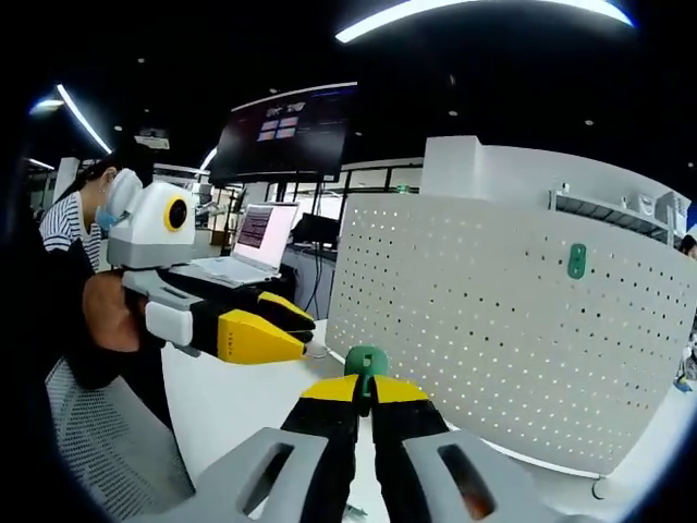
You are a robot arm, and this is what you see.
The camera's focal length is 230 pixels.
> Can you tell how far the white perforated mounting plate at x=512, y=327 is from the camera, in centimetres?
25.6 centimetres
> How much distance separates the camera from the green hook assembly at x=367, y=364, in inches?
4.8 inches
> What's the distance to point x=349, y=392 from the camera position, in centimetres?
8.3 centimetres
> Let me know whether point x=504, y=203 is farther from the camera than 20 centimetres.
yes
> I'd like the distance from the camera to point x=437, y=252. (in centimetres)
34.4 centimetres
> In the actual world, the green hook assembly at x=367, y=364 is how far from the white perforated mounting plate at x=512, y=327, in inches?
9.6 inches
